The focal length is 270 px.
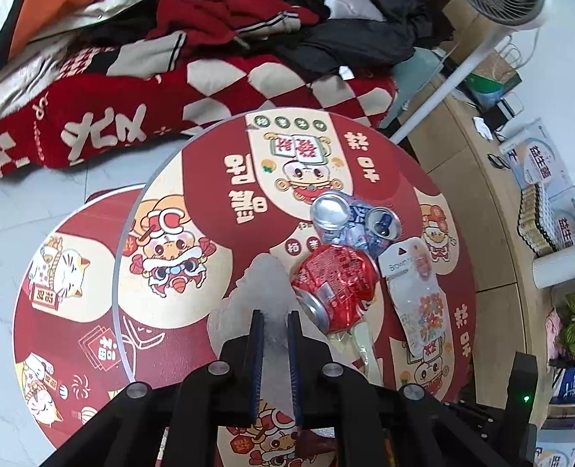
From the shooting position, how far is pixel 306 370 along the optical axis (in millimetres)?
79

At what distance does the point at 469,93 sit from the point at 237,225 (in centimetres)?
107.9

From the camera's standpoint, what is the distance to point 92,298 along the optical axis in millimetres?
266

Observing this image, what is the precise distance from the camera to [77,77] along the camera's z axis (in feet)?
1.331

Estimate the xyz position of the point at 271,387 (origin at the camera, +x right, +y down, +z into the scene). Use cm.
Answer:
(-1.0, 10.0, 15.3)

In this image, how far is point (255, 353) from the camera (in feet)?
0.289

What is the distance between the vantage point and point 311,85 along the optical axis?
0.659 metres

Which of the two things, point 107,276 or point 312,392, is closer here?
point 312,392

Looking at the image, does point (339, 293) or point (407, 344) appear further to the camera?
point (407, 344)

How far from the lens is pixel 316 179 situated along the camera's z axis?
0.369 metres

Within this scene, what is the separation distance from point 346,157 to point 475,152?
555 millimetres

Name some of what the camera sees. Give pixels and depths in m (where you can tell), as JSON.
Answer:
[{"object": "red checked blanket", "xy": [172, 104], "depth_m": 0.571}, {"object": "curved wooden counter", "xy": [488, 230], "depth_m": 0.642}, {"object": "white foam net", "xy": [262, 281]}]

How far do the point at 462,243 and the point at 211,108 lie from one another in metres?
0.680

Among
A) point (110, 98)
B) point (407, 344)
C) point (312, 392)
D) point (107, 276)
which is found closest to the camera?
point (312, 392)

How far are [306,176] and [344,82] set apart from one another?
1.637ft

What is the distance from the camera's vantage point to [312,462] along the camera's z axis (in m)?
0.237

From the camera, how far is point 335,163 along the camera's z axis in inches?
15.40

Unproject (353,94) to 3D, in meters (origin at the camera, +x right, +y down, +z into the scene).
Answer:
(0.207, -0.428, 0.724)
